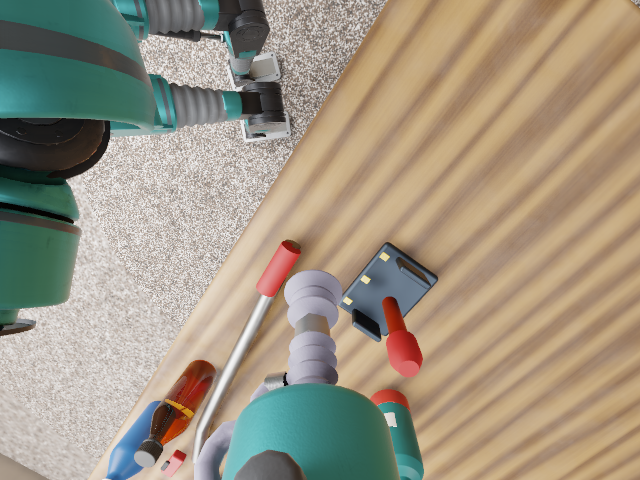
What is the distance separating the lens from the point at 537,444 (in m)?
0.506

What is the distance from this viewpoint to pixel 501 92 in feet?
1.173

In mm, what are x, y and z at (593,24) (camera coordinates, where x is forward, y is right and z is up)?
(330, 316, 249)

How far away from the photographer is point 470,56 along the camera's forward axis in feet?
1.147

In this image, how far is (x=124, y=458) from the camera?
456mm

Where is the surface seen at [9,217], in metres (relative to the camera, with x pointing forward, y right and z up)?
(0.156, -0.170, 0.012)

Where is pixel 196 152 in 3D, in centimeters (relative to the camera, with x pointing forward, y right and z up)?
(119.0, -51.5, 36.5)

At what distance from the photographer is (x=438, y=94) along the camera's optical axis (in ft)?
1.195

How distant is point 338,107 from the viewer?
0.379 metres

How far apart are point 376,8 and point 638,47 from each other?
35.28 inches

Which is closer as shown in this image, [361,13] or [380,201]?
[380,201]

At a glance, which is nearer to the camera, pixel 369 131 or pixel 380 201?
pixel 369 131

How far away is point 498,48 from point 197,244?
4.148 feet

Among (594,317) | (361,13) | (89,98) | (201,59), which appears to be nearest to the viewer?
(89,98)

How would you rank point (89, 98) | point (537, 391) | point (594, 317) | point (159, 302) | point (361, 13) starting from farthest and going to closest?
point (159, 302), point (361, 13), point (537, 391), point (594, 317), point (89, 98)

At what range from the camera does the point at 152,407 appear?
537mm

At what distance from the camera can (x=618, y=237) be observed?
1.295 ft

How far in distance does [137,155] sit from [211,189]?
341 mm

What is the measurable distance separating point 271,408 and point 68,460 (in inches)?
107.80

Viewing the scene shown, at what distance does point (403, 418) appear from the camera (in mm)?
440

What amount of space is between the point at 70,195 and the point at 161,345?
1.578 meters

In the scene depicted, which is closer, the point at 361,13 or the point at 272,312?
the point at 272,312

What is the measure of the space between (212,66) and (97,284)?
46.15 inches
